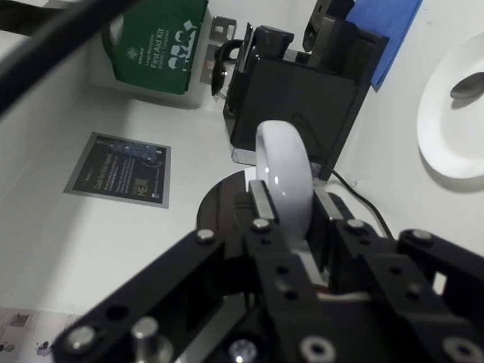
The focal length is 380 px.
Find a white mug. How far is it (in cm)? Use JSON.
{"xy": [281, 156], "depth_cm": 16.4}
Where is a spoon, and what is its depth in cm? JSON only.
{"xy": [473, 84], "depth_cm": 48.5}
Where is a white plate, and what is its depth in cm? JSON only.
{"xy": [475, 131], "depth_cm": 47.9}
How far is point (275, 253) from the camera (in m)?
0.105
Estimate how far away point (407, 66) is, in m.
0.636
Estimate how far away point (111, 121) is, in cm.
116.0
